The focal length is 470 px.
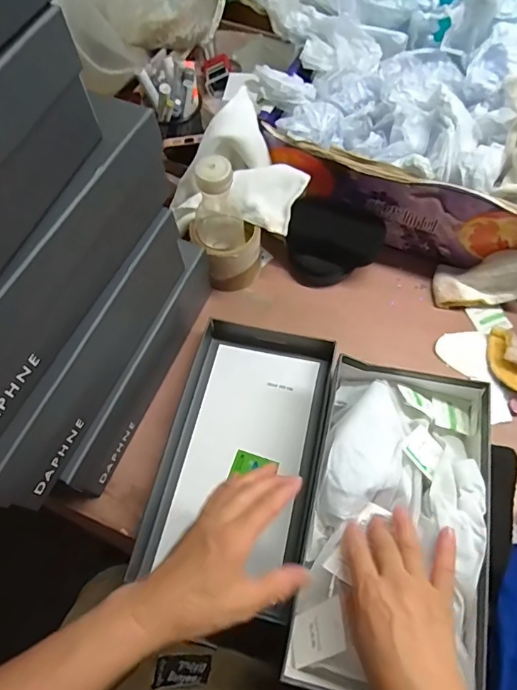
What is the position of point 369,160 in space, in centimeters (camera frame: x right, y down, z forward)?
(13.2, -21.9, 56.1)

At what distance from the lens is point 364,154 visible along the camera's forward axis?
0.565 meters

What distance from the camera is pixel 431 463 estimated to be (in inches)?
17.97

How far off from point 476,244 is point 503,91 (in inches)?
7.38

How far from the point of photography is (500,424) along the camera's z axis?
55.0 centimetres

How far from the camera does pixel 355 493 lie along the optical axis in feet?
1.436

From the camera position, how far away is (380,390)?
0.485 meters

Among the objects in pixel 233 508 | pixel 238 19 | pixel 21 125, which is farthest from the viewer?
pixel 238 19

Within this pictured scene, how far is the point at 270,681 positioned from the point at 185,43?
2.744 feet

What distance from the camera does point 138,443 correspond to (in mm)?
570

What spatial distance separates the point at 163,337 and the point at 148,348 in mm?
40

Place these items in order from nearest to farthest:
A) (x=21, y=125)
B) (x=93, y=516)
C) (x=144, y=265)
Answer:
(x=21, y=125), (x=144, y=265), (x=93, y=516)

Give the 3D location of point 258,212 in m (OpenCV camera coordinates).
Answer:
(0.000, -0.164, 0.589)

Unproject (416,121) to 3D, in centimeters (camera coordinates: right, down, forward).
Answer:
(18.7, -26.3, 55.8)

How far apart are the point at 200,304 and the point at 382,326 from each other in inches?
9.44

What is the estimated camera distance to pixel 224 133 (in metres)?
0.546

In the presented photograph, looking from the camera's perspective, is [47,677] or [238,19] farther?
[238,19]

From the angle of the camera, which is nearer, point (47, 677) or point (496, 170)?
point (47, 677)

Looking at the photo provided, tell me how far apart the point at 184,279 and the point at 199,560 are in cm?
31.1

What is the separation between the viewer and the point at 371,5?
2.091 feet

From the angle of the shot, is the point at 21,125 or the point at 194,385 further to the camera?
the point at 194,385

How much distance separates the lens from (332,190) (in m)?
0.640

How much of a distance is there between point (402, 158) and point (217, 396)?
35.6 centimetres
